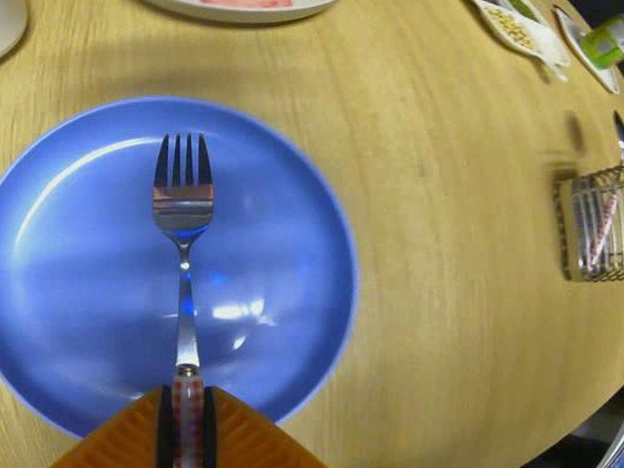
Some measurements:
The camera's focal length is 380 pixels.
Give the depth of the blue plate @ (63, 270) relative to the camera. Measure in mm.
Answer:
167
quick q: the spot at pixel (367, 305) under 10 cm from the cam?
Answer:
No.
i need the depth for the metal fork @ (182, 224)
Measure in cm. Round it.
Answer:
15
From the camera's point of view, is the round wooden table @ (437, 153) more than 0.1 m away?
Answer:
Yes.
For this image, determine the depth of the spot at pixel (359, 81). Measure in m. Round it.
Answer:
0.25
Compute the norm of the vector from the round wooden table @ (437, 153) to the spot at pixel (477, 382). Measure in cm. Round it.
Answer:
19
